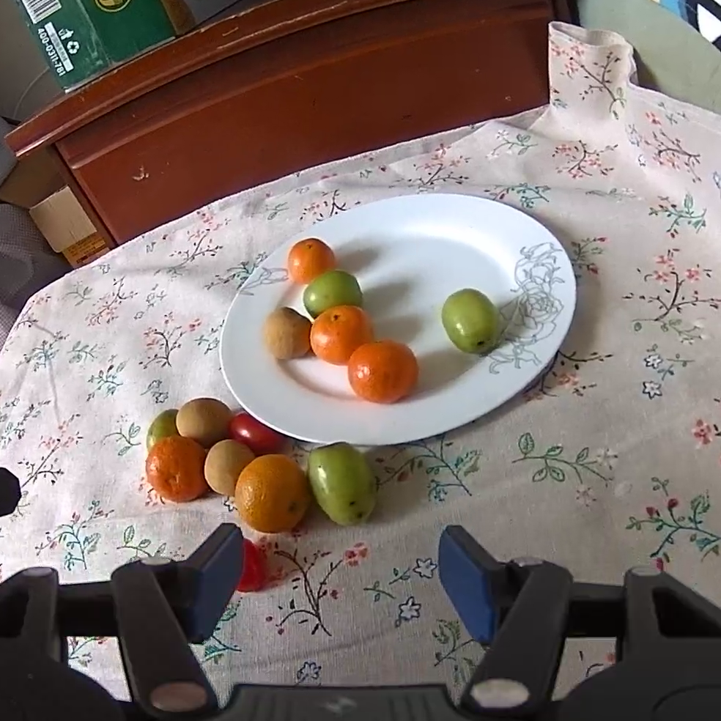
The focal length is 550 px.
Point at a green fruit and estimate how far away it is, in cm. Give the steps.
Position in the image: (344, 482)
Opposite edges: (332, 444), (355, 524)
Size in pixels = sqrt((355 - 332)^2 + (524 - 444)^2) = 83 px
Physical size ≈ 3.5 cm
Depth = focal length * physical size / size in pixels = 550 * 3.5 / 83 = 23.2 cm
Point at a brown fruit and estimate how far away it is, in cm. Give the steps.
Position in the image: (229, 459)
Opposite edges: (211, 488), (239, 442)
Size in pixels = sqrt((239 - 211)^2 + (488 - 442)^2) = 54 px
Physical size ≈ 2.6 cm
Depth = focal length * physical size / size in pixels = 550 * 2.6 / 54 = 26.5 cm
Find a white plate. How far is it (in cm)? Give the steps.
Position in the image: (412, 250)
Opposite edges: (222, 367), (573, 274)
Size in pixels = sqrt((573 - 222)^2 + (367 - 274)^2) = 363 px
Physical size ≈ 19.9 cm
Depth = focal length * physical size / size in pixels = 550 * 19.9 / 363 = 30.2 cm
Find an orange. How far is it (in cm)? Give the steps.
Position in the image: (274, 495)
Opposite edges: (245, 467), (300, 521)
Size in pixels = sqrt((300 - 245)^2 + (521 - 467)^2) = 77 px
Physical size ≈ 3.3 cm
Depth = focal length * physical size / size in pixels = 550 * 3.3 / 77 = 23.6 cm
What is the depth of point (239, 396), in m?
0.28
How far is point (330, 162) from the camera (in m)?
0.43
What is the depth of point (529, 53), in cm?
34.7
